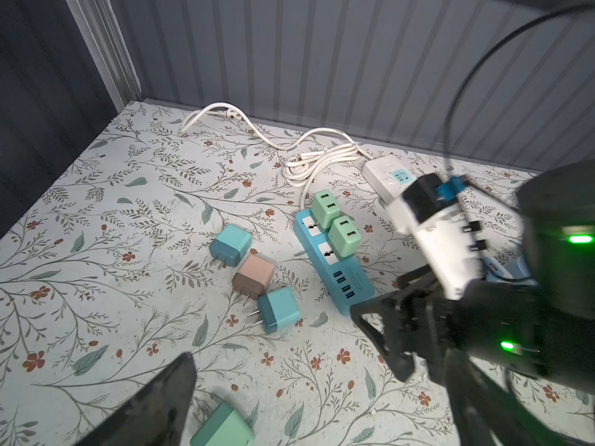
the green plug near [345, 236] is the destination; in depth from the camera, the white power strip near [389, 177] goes closer
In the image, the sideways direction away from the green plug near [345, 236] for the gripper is left.
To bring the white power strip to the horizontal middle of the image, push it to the left.
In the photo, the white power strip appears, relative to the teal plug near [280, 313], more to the right.
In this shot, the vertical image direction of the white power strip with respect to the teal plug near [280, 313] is up.
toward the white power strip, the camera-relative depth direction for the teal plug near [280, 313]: farther
